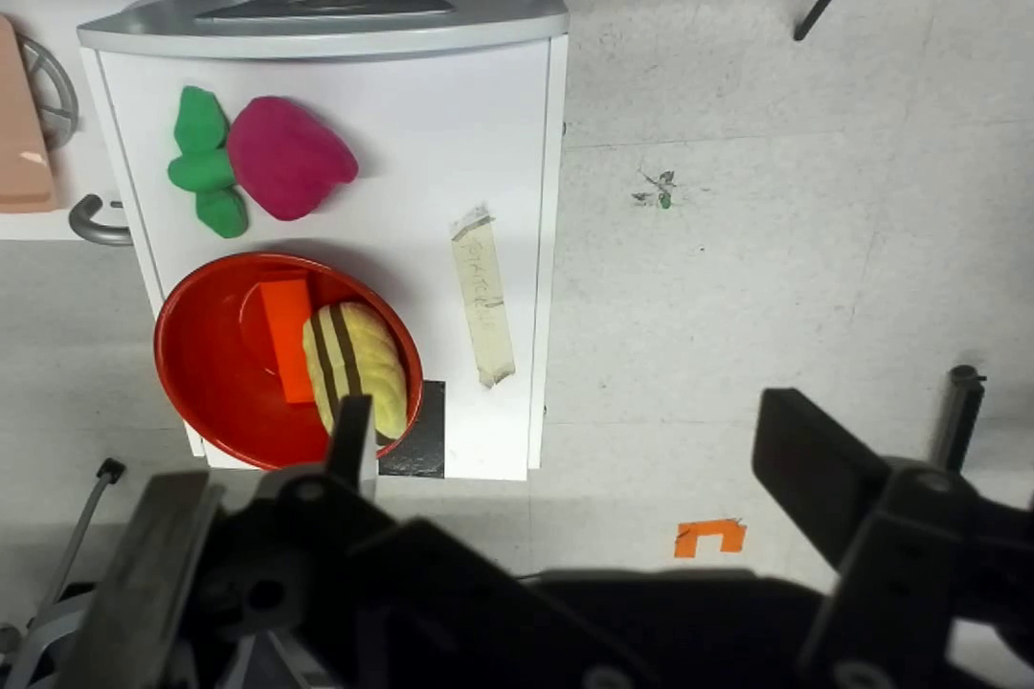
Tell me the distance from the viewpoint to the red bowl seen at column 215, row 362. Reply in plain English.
Relative to the camera, the red bowl seen at column 215, row 362 sits at a depth of 0.453 m.
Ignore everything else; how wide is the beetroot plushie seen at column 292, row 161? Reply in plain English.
The width of the beetroot plushie seen at column 292, row 161 is 0.060 m.
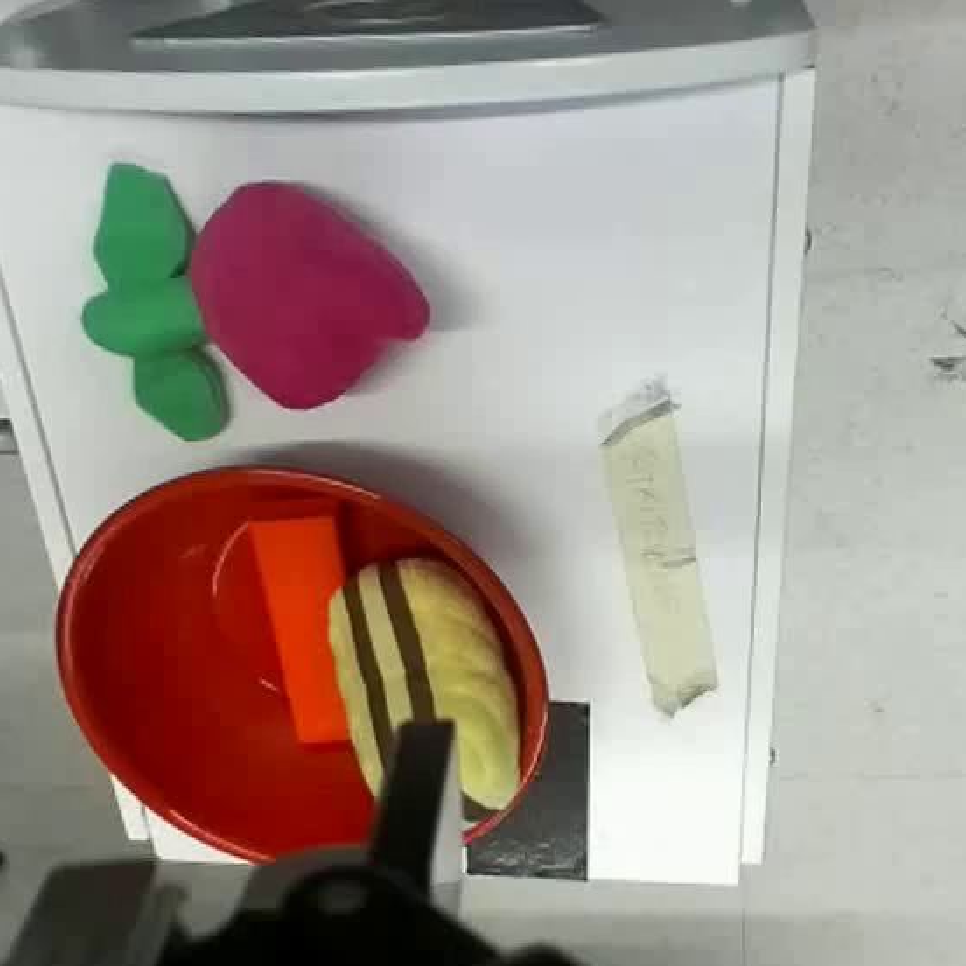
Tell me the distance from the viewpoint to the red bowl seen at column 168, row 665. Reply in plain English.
Relative to the camera, the red bowl seen at column 168, row 665 sits at a depth of 0.452 m.
